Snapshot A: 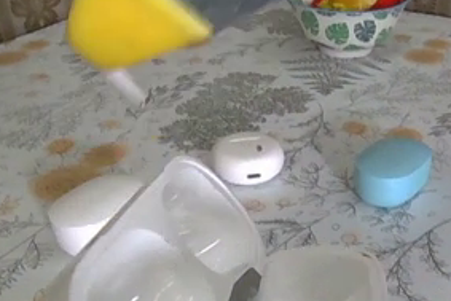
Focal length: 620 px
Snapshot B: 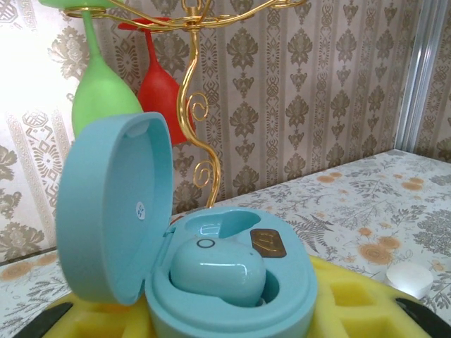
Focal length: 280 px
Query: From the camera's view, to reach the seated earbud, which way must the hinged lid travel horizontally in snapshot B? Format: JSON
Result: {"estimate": "right"}
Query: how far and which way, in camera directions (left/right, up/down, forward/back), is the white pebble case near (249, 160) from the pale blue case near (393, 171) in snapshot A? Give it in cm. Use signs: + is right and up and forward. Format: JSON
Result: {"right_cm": -9.0, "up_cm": 0.9, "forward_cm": 2.0}
